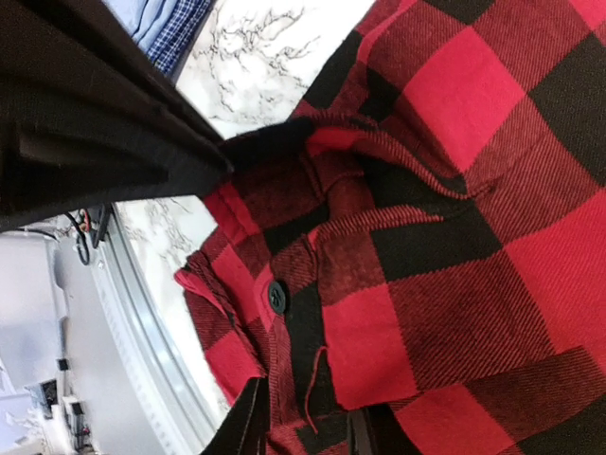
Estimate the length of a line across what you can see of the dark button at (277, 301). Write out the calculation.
Physical size ≈ 1.1 cm
Opposite edges: (277, 282), (277, 314)
Apparent size = 314 - 282 = 32 px
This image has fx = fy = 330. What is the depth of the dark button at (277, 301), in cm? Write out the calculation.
Distance from the camera = focal length × physical size / apparent size = 330 × 1.1 / 32 = 11.3 cm
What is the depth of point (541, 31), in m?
0.072
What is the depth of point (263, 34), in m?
0.174
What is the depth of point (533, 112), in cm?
7.8
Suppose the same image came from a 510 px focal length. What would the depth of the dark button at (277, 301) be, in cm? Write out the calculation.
Distance from the camera = focal length × physical size / apparent size = 510 × 1.1 / 32 = 17.5 cm
